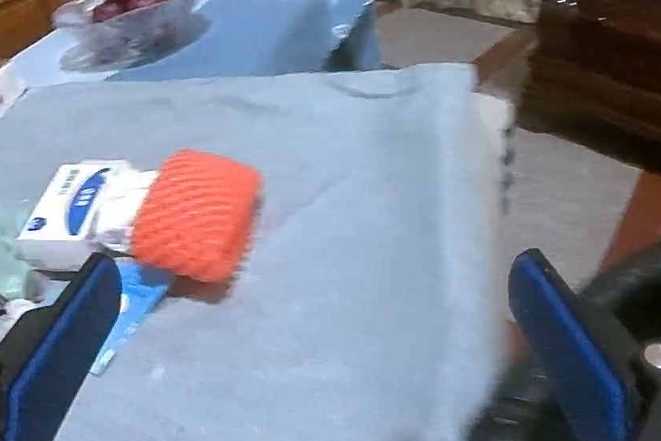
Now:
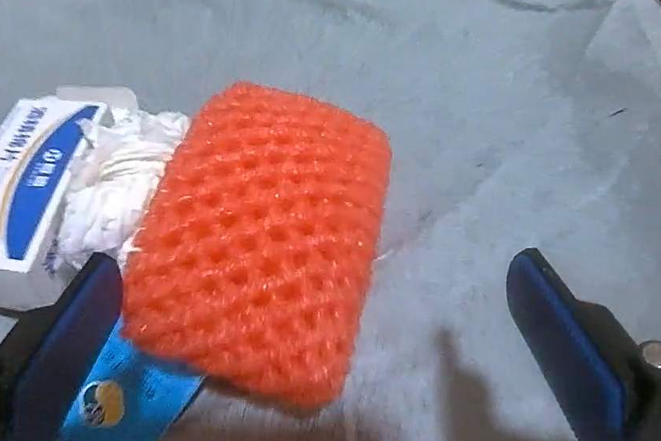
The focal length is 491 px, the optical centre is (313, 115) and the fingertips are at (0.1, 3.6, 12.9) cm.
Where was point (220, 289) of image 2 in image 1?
[171, 243]
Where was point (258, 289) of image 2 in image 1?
[189, 244]
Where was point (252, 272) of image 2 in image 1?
[186, 236]
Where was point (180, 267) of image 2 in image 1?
[152, 234]
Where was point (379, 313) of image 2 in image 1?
[254, 258]
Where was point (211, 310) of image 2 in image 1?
[168, 252]
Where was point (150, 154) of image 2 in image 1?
[139, 187]
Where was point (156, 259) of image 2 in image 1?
[142, 231]
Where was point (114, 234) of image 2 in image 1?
[124, 223]
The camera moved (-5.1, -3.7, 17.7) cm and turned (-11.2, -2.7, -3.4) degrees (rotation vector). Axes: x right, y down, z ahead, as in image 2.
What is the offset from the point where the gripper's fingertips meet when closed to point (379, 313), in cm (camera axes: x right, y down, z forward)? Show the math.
Match in image 1: (254, 258)
Lens distortion: noticeable, but triangulation still works here
Without the rotation = (254, 258) rotated by (11.2, 2.7, 3.4) degrees = (274, 155)
Parallax in y = 155 - 313 = -158 px
Pixels from centre = 155 - 115 = 40 px
Depth = (focal length * move down - pixels from centre * move ahead) / parallax = (491 * (-3.7) - 40 * 17.7) / (-158) = (-1816.7 - 708) / (-158) = -2524.7 / (-158) = 16.0 cm
Right of the camera: about 2.3 cm
Down from the camera: about 6.9 cm
From the fingertips = (right, down, depth) - fingertips = (2.3, 6.9, 16.0) - (0.1, 3.6, 12.9) = (2.2, 3.3, 3.1) cm
Between the fingers? no
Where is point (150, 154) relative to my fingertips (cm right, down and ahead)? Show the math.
Match in image 1: (139, 187)
Lens distortion: too large to triangulate
Depth: about 17.8 cm
Right of the camera: about -6.2 cm
Down from the camera: about 1.5 cm
From the fingertips = (right, down, depth) - fingertips = (-6.2, 1.5, 17.8) - (0.1, 3.6, 12.9) = (-6.3, -2.1, 4.9) cm
Between the fingers? no
